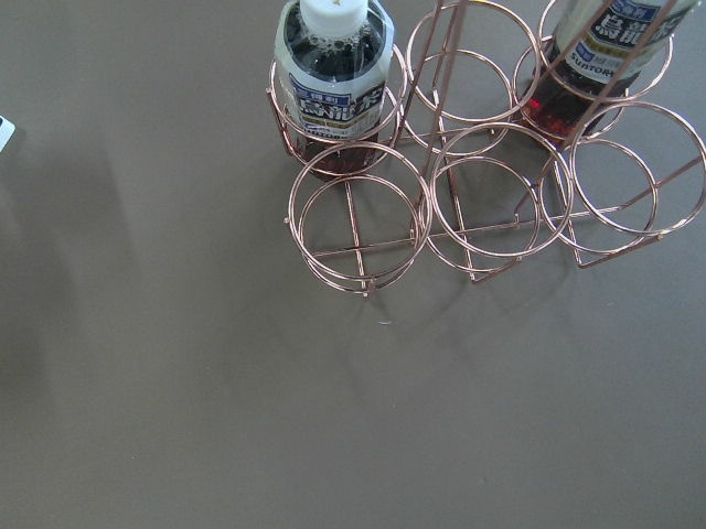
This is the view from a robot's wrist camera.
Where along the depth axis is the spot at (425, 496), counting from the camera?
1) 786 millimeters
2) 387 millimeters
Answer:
2)
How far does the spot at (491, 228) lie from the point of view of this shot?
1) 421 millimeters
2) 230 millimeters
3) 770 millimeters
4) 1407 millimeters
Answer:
1)
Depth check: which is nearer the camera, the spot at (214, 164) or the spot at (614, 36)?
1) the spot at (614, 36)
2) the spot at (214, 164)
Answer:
1)
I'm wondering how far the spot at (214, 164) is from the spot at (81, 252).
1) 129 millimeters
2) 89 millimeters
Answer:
1)
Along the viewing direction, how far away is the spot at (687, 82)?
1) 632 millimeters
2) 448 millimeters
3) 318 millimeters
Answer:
2)
